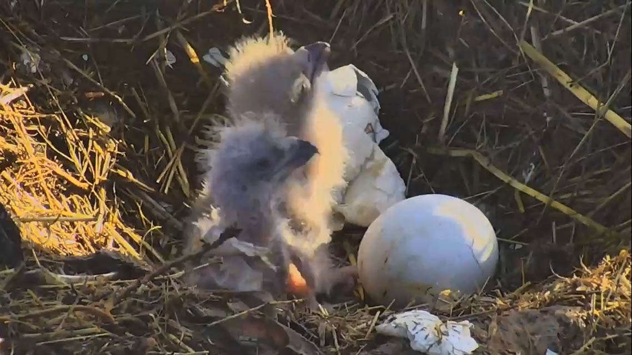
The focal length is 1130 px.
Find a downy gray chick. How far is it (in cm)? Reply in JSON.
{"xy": [305, 120], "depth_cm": 60.4}
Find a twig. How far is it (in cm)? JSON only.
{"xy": [177, 263], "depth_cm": 50.2}
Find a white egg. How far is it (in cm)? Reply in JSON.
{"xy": [427, 250], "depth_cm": 57.6}
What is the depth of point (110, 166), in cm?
65.2
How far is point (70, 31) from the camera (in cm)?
64.8
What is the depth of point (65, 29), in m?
0.645
